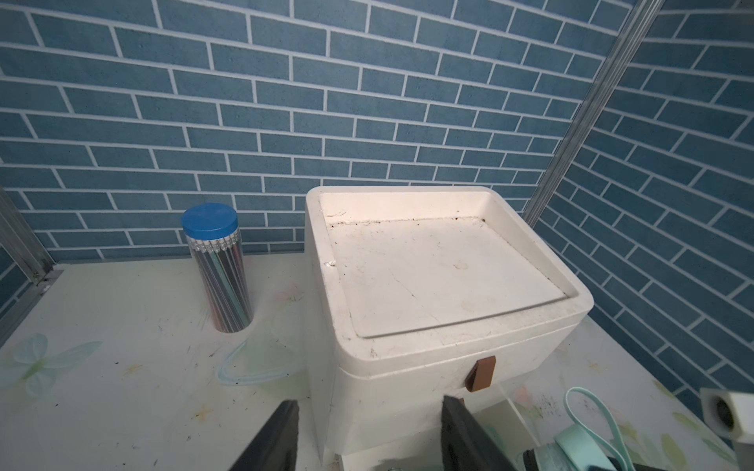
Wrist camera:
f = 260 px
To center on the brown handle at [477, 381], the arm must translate right.
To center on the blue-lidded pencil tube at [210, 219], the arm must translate left.
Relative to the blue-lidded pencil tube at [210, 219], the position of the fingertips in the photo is lower.
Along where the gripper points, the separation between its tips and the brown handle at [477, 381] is 10.5 centimeters.
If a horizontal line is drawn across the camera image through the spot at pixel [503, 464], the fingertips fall above it.
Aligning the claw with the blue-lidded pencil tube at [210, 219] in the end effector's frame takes 21.1 centimeters to the left and 3.6 centimeters down.
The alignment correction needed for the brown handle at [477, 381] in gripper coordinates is 10.1 centimeters to the right and 12.3 centimeters down.
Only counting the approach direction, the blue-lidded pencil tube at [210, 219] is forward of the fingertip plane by 27.2 centimeters.
